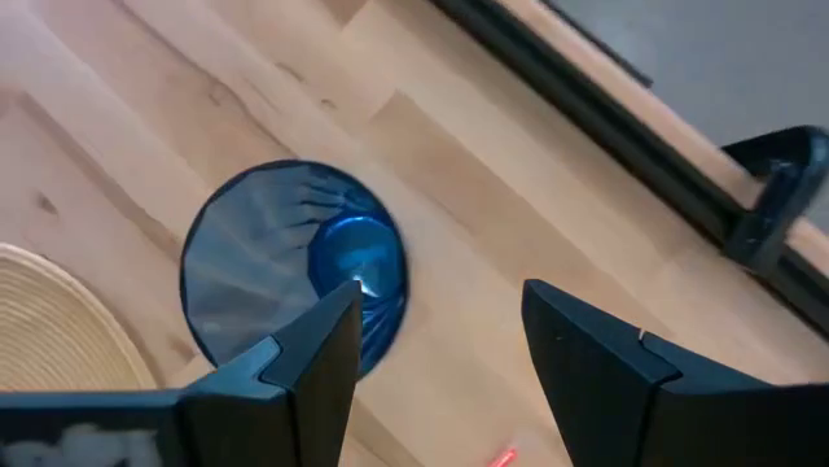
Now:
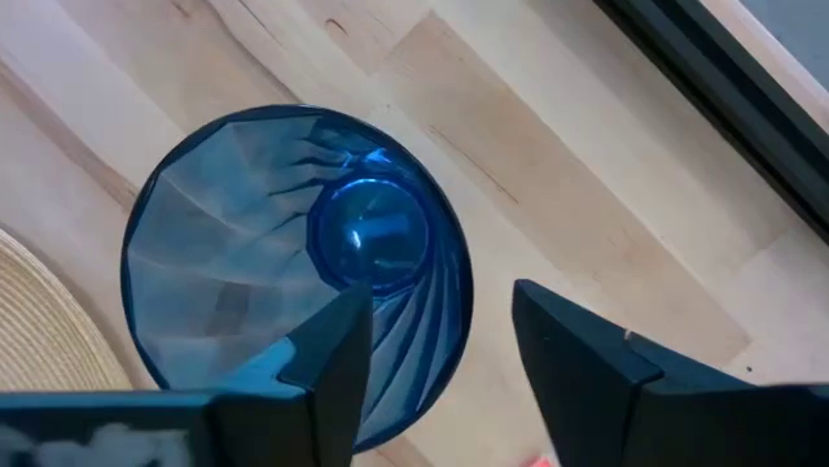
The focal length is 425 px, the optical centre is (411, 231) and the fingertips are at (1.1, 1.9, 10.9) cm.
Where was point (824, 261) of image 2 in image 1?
[720, 268]
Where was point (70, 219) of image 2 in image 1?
[120, 263]
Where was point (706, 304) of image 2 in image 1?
[632, 306]
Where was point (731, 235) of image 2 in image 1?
[644, 250]
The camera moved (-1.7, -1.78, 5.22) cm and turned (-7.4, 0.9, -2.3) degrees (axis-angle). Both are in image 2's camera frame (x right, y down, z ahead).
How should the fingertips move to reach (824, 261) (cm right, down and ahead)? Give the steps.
Match in image 1: (720, 268)
Lens distortion: small
Without the rotation = (720, 268) rotated by (7.4, -0.9, 2.3) degrees = (708, 225)
Parallax in x = 708 - 824 = -116 px
Pixels from centre = 708 - 411 = 297 px
Depth = (focal length · move right - pixels from centre · move ahead) / parallax = (425 · (-1.7) - 297 · 5.22) / (-116) = (-722.5 - 1550.34) / (-116) = -2272.84 / (-116) = 19.6 cm
Right of the camera ≈ 19.3 cm
Down from the camera ≈ 1.4 cm
Offset = (right, down, depth) - fingertips = (19.3, 1.4, 19.6) - (1.1, 1.9, 10.9) = (18.2, -0.5, 8.7) cm
Between the fingers? no
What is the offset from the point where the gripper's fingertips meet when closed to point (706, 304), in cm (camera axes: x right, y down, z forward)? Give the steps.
Match in image 1: (632, 306)
Lens distortion: small
Without the rotation = (632, 306) rotated by (7.4, -0.9, 2.3) degrees = (618, 258)
Parallax in x = 618 - 706 = -88 px
Pixels from centre = 618 - 411 = 207 px
Depth = (focal length · move right - pixels from centre · move ahead) / parallax = (425 · (-1.7) - 207 · 5.22) / (-88) = (-722.5 - 1080.54) / (-88) = -1803.04 / (-88) = 20.5 cm
Right of the camera ≈ 14.4 cm
Down from the camera ≈ 3.6 cm
Offset = (right, down, depth) - fingertips = (14.4, 3.6, 20.5) - (1.1, 1.9, 10.9) = (13.3, 1.7, 9.6) cm
Between the fingers? no
